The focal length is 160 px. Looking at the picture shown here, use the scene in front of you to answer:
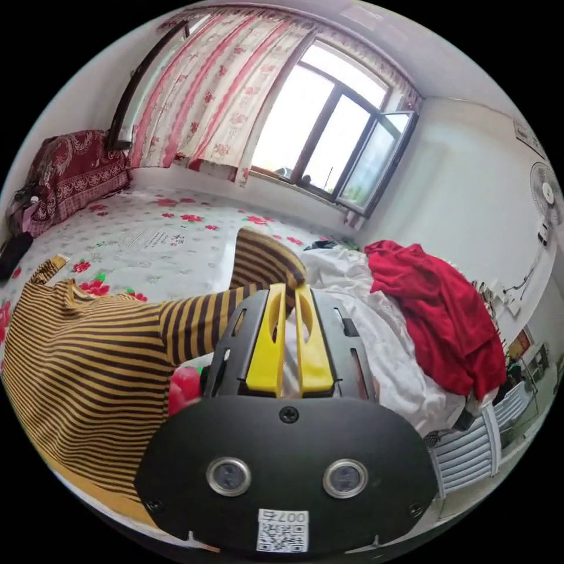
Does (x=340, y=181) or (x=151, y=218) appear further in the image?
(x=340, y=181)

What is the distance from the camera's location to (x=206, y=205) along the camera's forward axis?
108.4cm

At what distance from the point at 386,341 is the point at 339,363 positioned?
219 mm

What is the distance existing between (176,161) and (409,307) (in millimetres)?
1708

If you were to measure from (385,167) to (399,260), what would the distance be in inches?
70.53

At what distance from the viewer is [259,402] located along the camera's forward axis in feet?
0.155

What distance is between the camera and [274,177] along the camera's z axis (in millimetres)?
1437

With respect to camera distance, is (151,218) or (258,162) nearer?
(151,218)

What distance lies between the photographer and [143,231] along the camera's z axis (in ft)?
1.850

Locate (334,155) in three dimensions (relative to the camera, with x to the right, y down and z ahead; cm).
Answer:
(58.2, -150.9, 146.8)

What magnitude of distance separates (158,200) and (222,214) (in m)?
0.522

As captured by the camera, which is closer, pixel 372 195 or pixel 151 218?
pixel 151 218

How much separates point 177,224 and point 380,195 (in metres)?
1.957

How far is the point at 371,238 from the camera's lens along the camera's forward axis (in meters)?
1.721

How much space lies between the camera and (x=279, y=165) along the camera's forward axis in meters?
1.455

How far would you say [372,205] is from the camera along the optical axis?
157.9 cm

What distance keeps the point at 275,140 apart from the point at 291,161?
0.946 ft

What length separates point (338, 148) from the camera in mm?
1418

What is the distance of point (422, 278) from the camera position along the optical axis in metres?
0.245

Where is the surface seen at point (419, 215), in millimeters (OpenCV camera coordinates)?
(1312, -697, 1173)

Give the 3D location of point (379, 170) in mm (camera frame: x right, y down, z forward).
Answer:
(1063, -1303, 1364)

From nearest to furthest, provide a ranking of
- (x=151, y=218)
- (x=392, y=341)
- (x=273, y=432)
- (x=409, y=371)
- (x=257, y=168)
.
1. (x=273, y=432)
2. (x=409, y=371)
3. (x=392, y=341)
4. (x=151, y=218)
5. (x=257, y=168)

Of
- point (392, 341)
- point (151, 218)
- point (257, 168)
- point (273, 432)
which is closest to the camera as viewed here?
point (273, 432)
